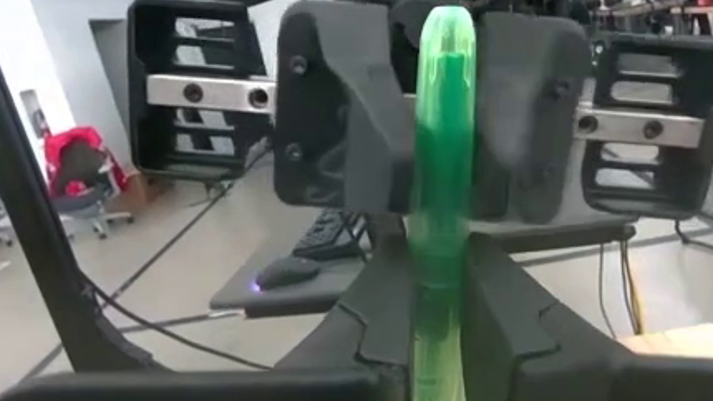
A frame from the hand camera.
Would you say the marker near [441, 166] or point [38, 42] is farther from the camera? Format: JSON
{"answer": "point [38, 42]"}
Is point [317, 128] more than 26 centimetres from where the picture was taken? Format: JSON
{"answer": false}
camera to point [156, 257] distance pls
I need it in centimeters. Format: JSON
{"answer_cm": 419}
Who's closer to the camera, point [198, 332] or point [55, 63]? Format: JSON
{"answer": "point [198, 332]"}
